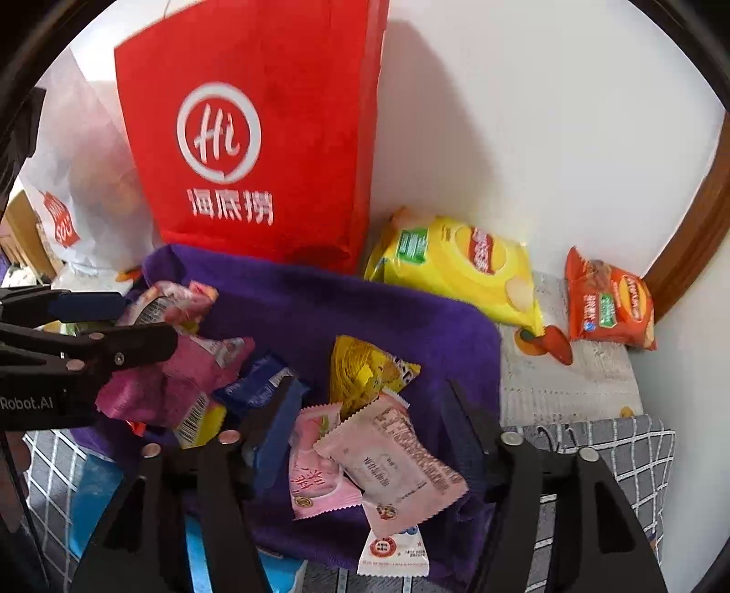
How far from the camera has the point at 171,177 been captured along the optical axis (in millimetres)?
186

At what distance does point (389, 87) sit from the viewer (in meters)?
0.201

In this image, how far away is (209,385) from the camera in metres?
0.152

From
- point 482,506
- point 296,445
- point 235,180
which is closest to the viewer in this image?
point 482,506

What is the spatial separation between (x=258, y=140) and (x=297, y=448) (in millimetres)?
203

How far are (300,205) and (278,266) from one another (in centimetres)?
6.5

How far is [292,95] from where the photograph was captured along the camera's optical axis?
0.424ft

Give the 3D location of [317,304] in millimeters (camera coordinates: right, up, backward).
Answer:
(-47, 5, -246)

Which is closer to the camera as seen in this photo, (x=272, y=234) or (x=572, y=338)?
(x=272, y=234)

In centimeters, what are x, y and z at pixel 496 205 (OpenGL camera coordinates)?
(14.3, 11.9, -28.3)

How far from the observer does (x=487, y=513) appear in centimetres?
12.3

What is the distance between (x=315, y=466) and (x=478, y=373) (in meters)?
0.131

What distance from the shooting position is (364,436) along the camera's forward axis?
0.478 feet

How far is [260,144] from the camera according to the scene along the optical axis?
0.524 ft

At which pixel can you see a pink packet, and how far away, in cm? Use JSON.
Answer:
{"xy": [392, 460], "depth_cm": 12.9}

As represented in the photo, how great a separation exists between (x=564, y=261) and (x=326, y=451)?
14.59 inches

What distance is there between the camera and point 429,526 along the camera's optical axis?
0.431 ft

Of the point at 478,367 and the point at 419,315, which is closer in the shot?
the point at 478,367
